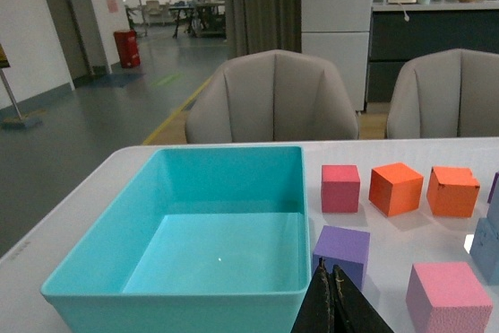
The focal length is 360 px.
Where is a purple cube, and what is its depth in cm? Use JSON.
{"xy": [343, 246], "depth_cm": 41.3}
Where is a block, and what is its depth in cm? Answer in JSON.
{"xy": [449, 304], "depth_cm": 33.5}
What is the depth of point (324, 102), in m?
0.988
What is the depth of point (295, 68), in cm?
103.5
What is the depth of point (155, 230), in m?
0.552
